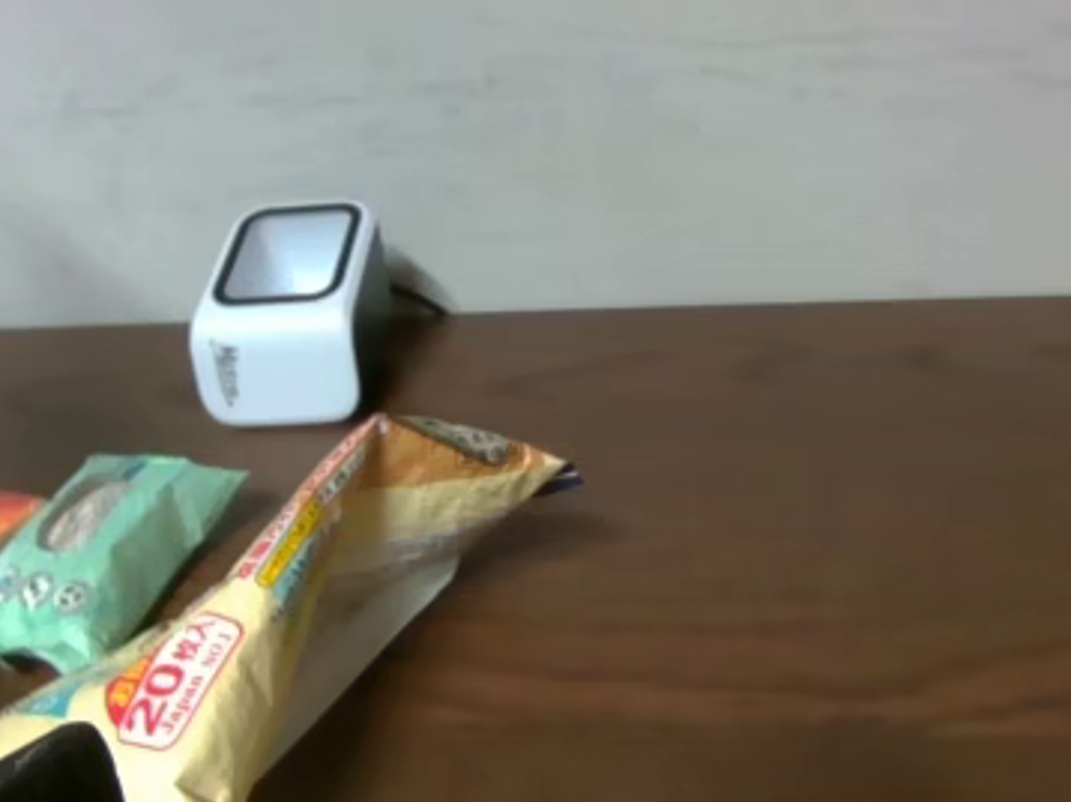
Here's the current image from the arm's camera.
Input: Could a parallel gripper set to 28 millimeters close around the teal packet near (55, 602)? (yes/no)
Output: no
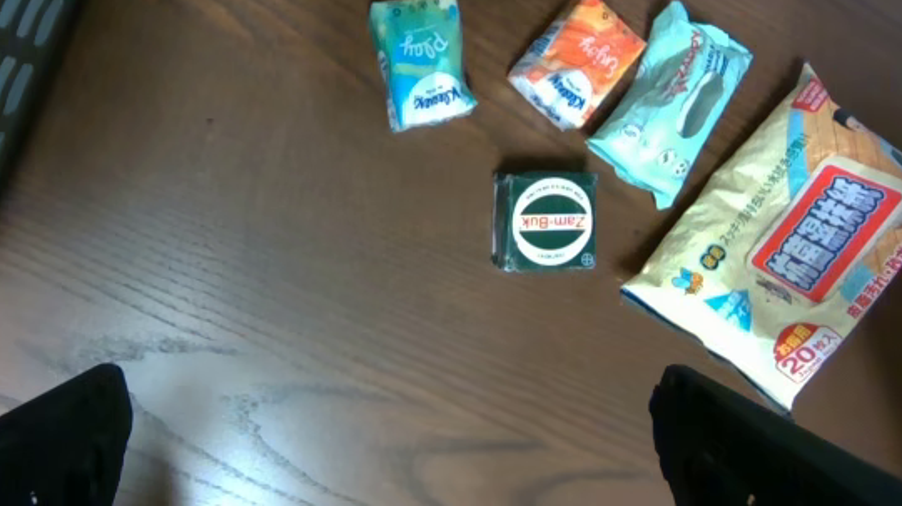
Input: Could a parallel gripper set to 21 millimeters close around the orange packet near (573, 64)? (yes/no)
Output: no
